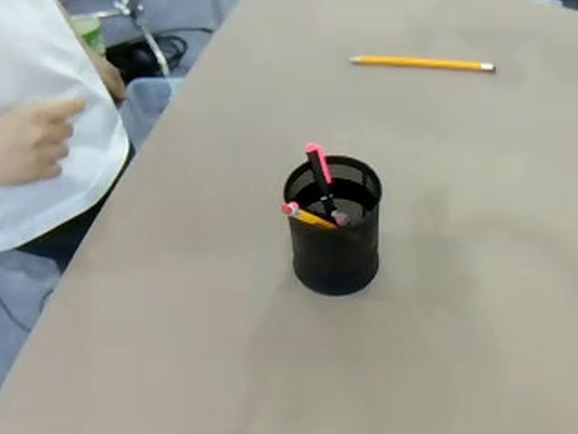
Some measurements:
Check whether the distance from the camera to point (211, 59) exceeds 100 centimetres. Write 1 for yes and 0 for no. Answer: 0
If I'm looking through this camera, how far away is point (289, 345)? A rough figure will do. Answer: 58 centimetres.
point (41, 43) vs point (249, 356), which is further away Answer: Point (41, 43).
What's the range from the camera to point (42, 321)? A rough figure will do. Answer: 62 centimetres.
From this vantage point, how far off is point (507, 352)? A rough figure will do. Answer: 56 centimetres.
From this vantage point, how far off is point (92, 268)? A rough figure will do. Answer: 65 centimetres.
